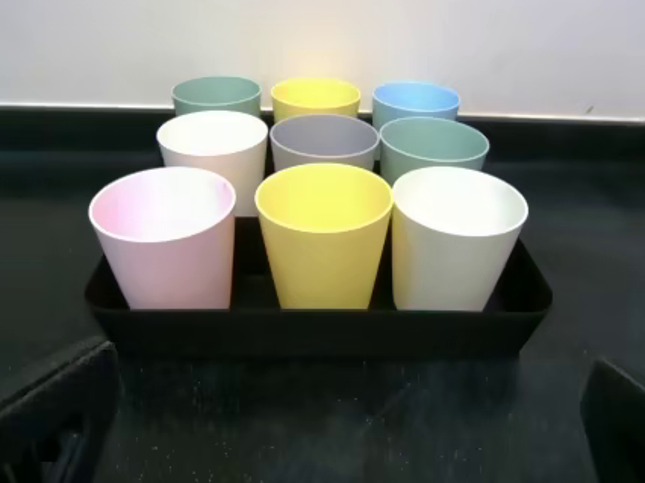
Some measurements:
Operator: A point one quarter of the way from the white cup at <458, 236> toward the yellow cup at <324, 233> lies on which side of the white cup at <458, 236>, right or left?
Robot: left
Operator: Suppose the white cup at <458, 236> is to be moved into the yellow cup at <324, 233>'s column of the photo. Is the needed shift toward the left?
Robot: yes
